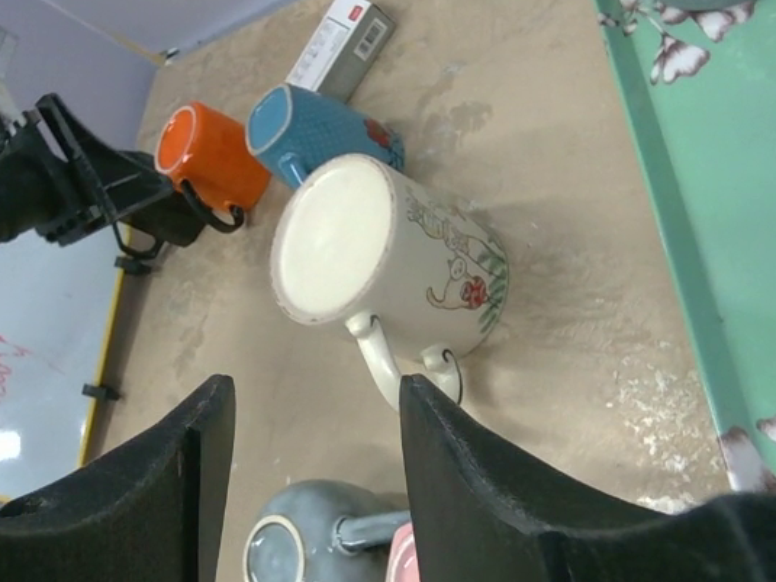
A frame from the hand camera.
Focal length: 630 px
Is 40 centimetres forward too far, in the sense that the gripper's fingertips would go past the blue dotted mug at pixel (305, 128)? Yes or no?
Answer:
yes
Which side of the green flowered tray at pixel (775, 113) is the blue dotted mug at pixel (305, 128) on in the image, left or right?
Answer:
left
